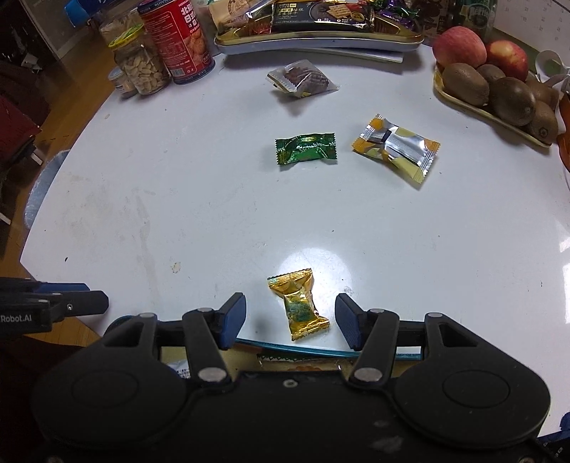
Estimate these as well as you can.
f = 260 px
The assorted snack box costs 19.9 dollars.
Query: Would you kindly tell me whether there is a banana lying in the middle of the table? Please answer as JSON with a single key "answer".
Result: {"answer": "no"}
Query: Range to the spot at (x=73, y=306)?
Result: 5.7 inches
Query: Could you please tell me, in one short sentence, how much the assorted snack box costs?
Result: The assorted snack box costs 19.9 dollars.
Query: Depth-wise, the tray located at (x=320, y=40) or the spot at (x=217, y=230): which comes first?
Result: the spot at (x=217, y=230)
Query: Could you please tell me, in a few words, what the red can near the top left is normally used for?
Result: Storing food or drink
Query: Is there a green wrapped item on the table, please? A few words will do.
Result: Yes, there is.
Query: quick q: the spot at (x=376, y=152) farther from cam than the spot at (x=471, y=308)? Return a boolean.
Result: true
Query: How far back from the lens is the spot at (x=156, y=108)?
Result: 13.3 inches
